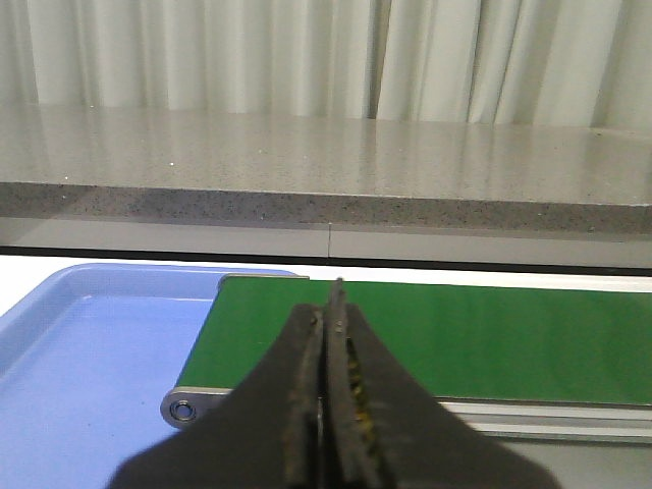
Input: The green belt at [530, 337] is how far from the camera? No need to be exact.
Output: 37cm
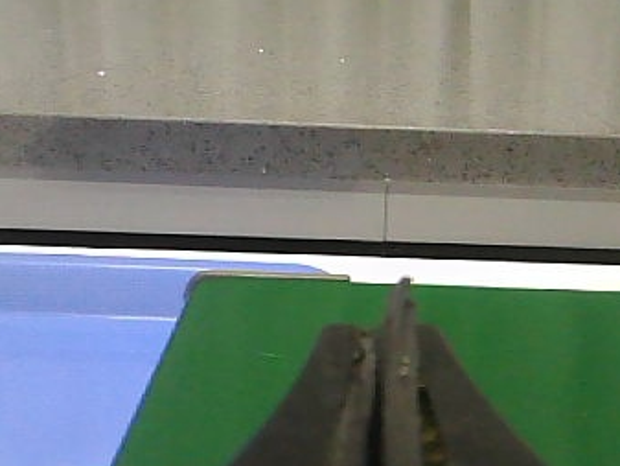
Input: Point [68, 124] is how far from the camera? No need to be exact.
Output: 61cm
